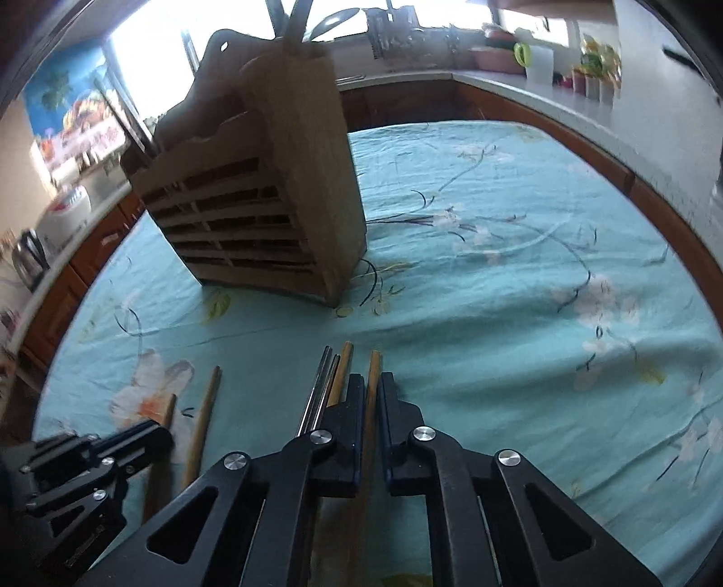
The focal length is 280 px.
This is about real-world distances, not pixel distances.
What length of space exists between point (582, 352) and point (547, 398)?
34 millimetres

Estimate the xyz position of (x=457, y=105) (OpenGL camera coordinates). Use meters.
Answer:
(0.347, 0.793, -0.827)

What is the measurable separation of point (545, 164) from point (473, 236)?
0.19 m

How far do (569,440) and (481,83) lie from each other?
855 millimetres

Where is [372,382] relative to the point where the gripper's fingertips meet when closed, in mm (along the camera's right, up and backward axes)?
(1, 3, 2)

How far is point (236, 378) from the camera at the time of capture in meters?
0.15

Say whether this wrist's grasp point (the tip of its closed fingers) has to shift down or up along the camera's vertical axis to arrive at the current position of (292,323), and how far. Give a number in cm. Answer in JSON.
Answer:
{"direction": "up", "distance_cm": 2.8}

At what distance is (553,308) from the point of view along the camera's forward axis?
131mm

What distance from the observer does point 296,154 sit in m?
0.10

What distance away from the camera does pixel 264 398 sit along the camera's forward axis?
0.14m

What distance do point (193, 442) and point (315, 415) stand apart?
7.7 centimetres

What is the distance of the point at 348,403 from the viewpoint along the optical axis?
97 mm

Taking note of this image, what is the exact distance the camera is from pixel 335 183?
0.14m

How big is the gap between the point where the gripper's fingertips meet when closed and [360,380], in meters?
0.02

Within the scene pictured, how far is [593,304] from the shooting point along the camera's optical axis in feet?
0.41

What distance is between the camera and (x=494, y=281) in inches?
5.97

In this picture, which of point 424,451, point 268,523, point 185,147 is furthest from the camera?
point 185,147

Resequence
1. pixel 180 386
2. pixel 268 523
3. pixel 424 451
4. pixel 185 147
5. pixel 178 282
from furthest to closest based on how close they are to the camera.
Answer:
1. pixel 178 282
2. pixel 180 386
3. pixel 185 147
4. pixel 424 451
5. pixel 268 523

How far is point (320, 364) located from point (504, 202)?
191mm

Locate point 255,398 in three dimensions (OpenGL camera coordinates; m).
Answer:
(-0.060, -0.048, -0.136)

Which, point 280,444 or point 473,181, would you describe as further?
point 473,181

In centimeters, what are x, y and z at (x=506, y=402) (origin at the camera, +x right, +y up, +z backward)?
(6.2, -4.1, -10.9)

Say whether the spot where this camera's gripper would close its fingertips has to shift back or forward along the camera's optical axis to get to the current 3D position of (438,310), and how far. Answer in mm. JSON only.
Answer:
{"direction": "forward", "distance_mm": 19}

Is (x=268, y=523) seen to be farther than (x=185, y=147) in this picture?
No

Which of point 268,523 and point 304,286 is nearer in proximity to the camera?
point 268,523

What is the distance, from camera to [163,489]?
104 millimetres

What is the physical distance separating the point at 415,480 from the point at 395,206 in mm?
207
